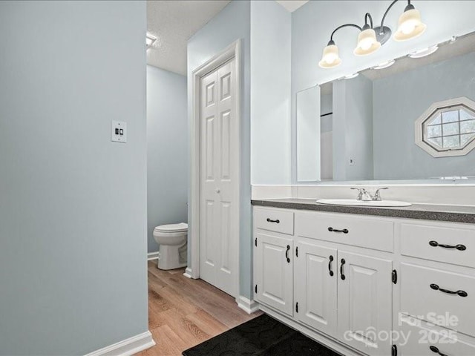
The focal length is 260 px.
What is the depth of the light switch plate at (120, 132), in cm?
151.2
